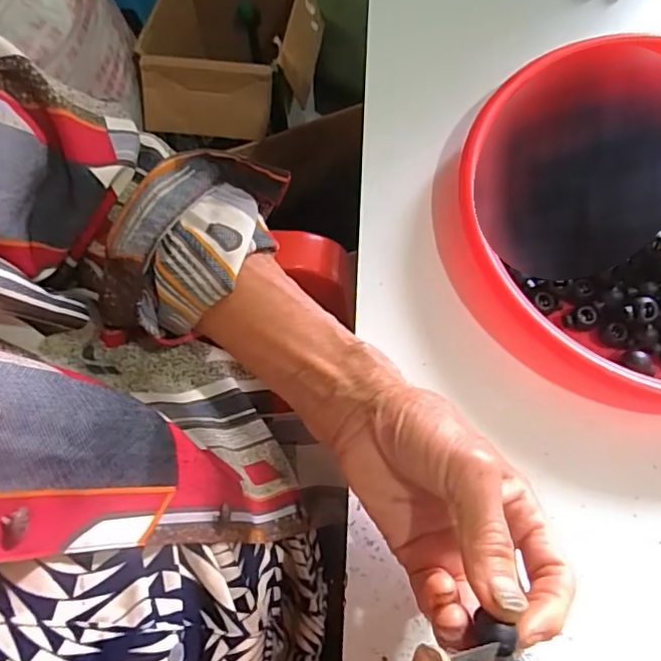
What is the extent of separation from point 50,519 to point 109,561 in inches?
1.43

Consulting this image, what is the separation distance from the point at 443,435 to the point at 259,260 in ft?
0.462

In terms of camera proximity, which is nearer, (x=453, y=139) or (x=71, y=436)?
(x=71, y=436)

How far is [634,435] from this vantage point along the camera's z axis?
0.318m

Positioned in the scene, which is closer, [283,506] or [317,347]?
[317,347]

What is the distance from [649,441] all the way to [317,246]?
23.4cm

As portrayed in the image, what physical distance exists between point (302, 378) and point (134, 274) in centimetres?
10.9

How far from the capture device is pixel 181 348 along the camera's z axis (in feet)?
1.219

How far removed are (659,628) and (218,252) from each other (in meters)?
0.296

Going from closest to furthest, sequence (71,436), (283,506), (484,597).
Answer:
(484,597), (71,436), (283,506)

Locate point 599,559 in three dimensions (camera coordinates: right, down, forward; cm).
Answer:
(14.3, 12.1, 29.9)

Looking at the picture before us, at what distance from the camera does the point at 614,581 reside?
0.295 metres

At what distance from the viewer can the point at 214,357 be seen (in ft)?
1.237

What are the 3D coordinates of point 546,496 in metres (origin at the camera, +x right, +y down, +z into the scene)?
(0.119, 0.091, 0.311)

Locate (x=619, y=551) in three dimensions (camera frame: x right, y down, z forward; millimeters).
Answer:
(154, 117, 300)

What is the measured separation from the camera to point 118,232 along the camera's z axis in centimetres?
30.6

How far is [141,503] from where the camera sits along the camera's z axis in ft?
0.880

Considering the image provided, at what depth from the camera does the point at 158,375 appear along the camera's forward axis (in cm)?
36.7

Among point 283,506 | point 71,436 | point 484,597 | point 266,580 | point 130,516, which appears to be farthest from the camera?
point 283,506

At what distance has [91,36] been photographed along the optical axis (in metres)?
0.646

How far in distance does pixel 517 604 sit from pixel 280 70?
2.163 ft

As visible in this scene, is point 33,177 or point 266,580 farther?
point 266,580

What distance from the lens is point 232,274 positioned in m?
0.293
